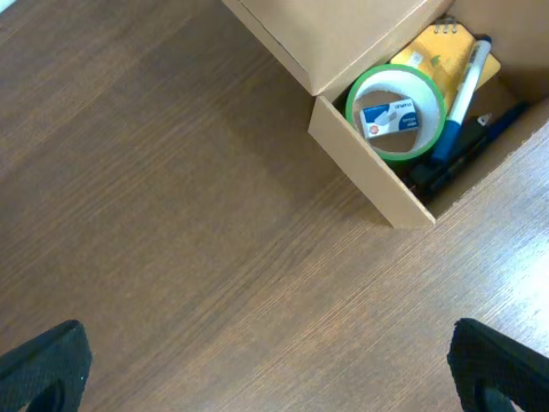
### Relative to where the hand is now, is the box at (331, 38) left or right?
Looks like right.

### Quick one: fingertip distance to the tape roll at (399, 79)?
Looks like 32 cm.

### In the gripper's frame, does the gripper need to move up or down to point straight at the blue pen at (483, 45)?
Go up.

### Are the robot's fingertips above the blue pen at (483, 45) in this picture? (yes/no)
No.

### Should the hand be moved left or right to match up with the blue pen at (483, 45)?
I'm going with right.

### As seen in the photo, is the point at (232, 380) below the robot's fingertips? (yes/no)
Yes.

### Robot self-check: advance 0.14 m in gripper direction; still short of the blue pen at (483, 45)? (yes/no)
Yes.

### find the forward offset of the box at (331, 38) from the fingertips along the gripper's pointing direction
25 cm along the approach axis.

